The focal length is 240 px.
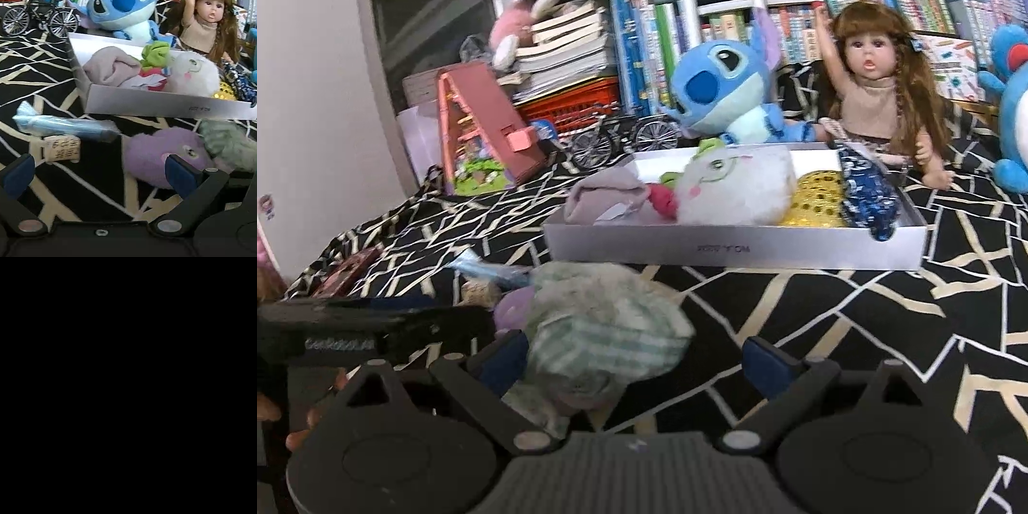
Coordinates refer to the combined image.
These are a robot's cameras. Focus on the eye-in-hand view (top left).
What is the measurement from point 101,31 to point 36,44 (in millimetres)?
175

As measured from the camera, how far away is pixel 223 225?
0.059 meters

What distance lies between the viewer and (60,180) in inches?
6.89

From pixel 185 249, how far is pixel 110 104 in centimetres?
21.8

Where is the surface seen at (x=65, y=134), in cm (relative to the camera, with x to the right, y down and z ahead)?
(-5.3, 0.6, 19.5)

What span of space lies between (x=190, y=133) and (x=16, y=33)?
43.0 cm

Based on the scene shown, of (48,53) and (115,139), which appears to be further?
(48,53)

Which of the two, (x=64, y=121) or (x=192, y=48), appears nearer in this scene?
(x=64, y=121)

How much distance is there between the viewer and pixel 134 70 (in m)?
0.301

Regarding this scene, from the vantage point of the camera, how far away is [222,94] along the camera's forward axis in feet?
1.122

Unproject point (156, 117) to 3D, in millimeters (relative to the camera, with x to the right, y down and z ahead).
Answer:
(34, -13, 294)

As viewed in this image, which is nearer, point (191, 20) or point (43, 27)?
point (43, 27)

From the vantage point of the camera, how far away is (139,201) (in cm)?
18.2

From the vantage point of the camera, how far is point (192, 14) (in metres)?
0.518

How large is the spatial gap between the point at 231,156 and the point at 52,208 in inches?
5.76

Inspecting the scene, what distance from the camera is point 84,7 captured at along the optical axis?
19.02 inches

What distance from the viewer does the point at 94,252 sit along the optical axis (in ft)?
0.171
